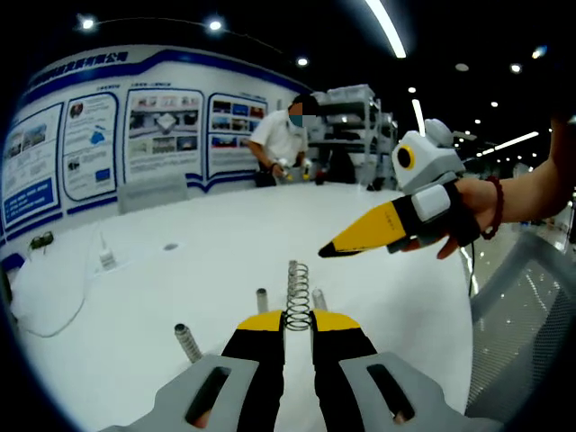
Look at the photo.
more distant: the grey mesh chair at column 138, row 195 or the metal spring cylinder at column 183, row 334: grey mesh chair
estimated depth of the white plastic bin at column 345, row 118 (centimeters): 347.6
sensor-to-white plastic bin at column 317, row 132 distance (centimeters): 254.2
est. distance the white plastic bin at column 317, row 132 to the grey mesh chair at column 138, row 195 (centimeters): 241.8
